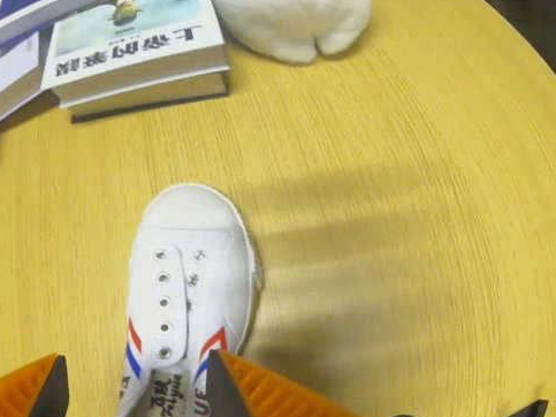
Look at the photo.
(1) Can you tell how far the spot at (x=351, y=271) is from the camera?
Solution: Somewhere near 0.276 meters.
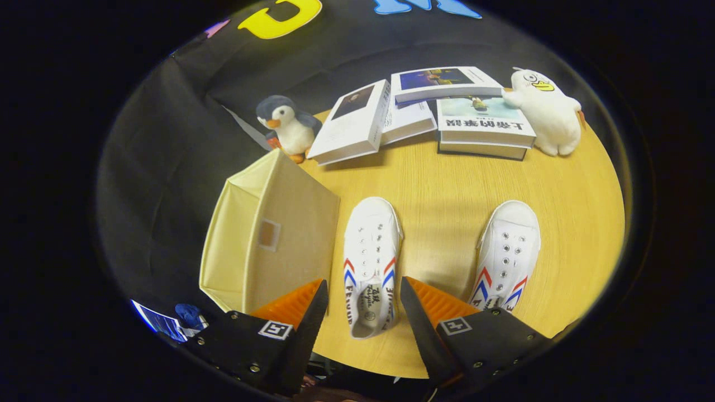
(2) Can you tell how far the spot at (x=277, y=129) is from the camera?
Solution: Somewhere near 0.396 meters.
